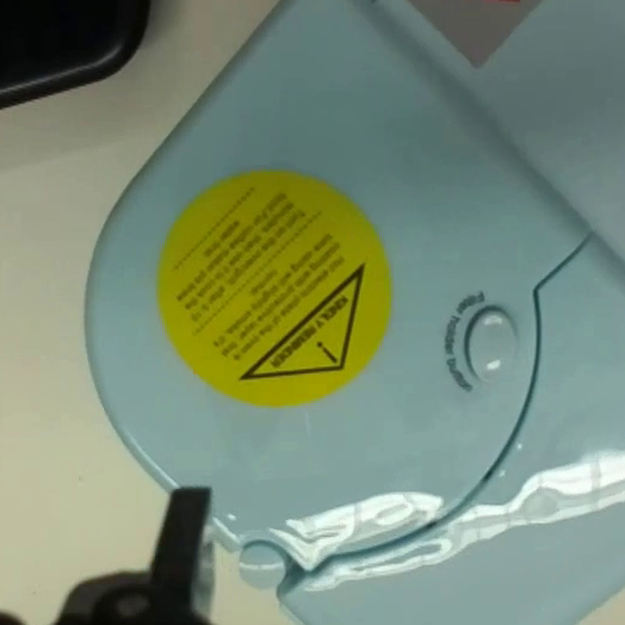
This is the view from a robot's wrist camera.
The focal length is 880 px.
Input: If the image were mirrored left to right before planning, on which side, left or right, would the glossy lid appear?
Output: left
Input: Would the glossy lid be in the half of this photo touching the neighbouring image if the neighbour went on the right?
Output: yes
